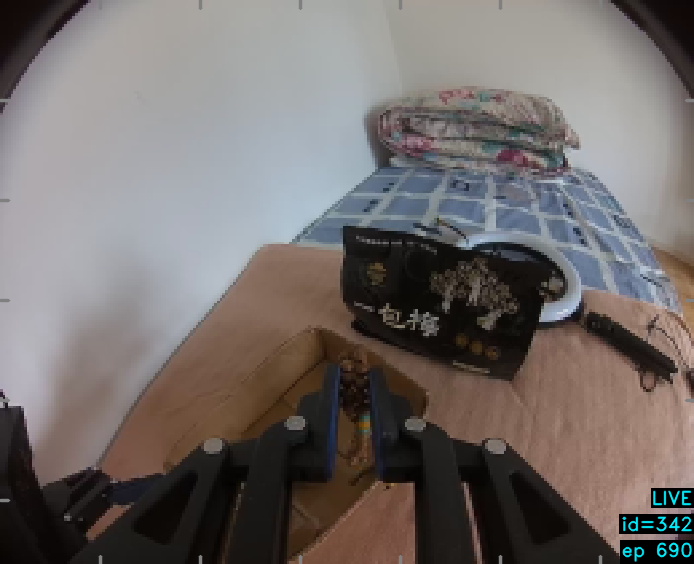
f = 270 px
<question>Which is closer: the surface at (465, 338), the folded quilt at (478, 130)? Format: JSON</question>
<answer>{"answer": "surface at (465, 338)"}</answer>
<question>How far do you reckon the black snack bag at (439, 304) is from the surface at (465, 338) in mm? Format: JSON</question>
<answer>{"answer_mm": 49}</answer>
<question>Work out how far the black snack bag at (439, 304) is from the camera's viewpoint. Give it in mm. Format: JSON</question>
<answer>{"answer_mm": 282}</answer>
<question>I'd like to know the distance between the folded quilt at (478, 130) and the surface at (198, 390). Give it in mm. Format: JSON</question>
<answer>{"answer_mm": 1053}</answer>
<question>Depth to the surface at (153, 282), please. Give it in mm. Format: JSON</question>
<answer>{"answer_mm": 368}</answer>
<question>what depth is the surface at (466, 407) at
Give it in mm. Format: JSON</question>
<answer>{"answer_mm": 264}</answer>
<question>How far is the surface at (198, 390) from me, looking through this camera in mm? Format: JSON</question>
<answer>{"answer_mm": 342}</answer>
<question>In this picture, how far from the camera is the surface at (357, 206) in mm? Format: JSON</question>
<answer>{"answer_mm": 735}</answer>
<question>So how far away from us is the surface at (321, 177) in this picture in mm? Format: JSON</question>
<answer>{"answer_mm": 708}</answer>
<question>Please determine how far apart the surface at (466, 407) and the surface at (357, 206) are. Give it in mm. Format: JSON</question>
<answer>{"answer_mm": 623}</answer>
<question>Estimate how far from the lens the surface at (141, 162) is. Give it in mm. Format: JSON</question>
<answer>{"answer_mm": 285}</answer>
